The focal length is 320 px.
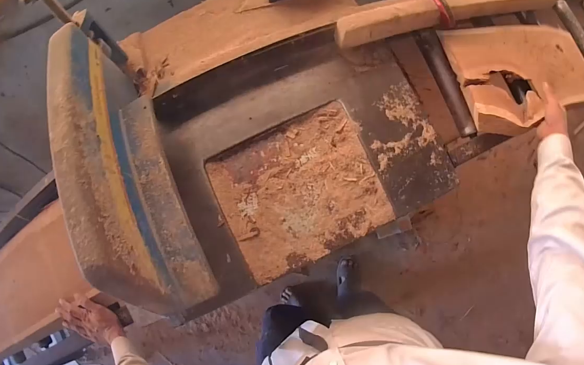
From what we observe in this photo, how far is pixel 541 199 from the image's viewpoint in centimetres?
38.9

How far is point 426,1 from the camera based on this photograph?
0.578 metres

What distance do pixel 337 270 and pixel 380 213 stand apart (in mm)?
919

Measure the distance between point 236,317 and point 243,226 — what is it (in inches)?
41.16

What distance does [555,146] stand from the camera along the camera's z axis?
1.386 feet

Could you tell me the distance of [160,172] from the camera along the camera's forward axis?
0.516 meters

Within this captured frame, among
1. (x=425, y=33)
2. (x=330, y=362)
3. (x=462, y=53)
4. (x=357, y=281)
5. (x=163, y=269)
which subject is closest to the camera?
(x=330, y=362)

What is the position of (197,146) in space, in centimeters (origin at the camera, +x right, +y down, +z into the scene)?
(-19.9, -7.3, 64.7)

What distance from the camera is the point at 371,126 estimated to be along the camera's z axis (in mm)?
638

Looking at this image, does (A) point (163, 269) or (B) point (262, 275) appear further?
(B) point (262, 275)

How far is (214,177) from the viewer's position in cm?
64.8

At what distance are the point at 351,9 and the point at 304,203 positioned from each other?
1.530 ft

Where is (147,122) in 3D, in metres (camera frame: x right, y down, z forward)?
(-0.266, -0.106, 0.535)

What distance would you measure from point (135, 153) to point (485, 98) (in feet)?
2.258

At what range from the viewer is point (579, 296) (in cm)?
22.3

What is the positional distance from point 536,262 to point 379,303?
1226 mm

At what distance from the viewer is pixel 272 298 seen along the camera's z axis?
4.847 feet

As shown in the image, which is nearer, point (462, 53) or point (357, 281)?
point (462, 53)

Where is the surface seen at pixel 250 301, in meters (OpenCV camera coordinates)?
(-0.217, 0.563, 1.469)

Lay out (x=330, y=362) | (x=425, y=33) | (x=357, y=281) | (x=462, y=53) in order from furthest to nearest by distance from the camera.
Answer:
1. (x=357, y=281)
2. (x=425, y=33)
3. (x=462, y=53)
4. (x=330, y=362)

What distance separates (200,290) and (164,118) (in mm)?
361

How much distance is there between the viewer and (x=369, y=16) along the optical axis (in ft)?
1.881
